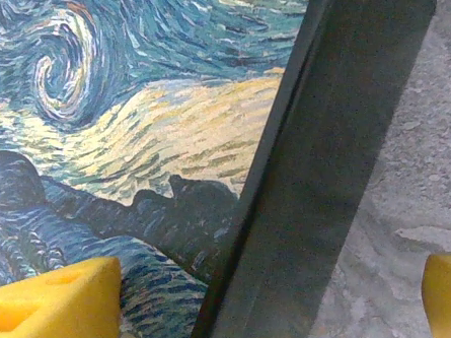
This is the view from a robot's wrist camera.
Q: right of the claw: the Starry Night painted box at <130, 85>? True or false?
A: False
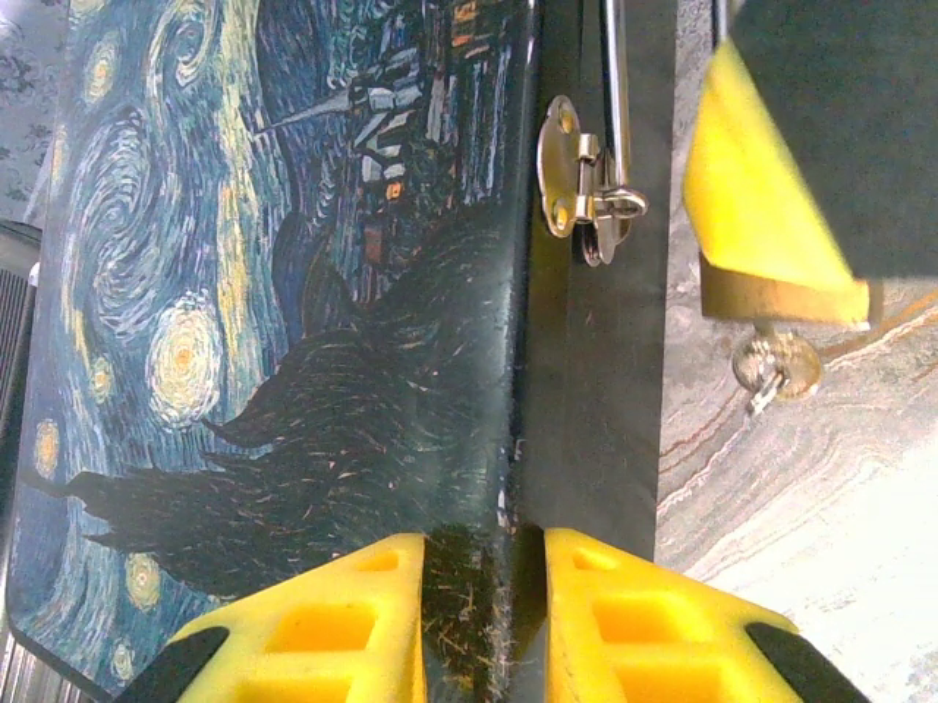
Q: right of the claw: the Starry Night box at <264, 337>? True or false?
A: False
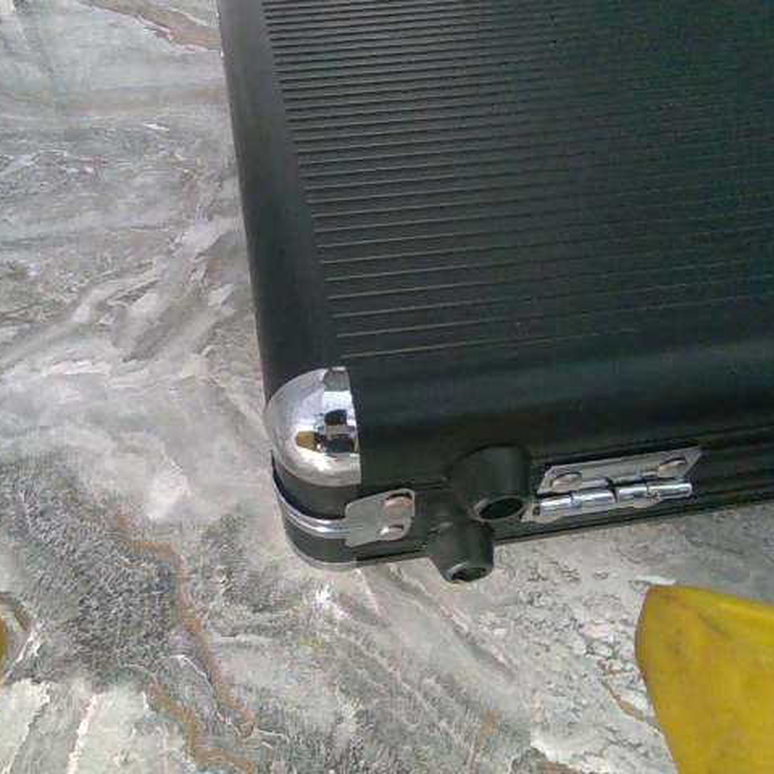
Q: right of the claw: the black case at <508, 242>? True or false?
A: True
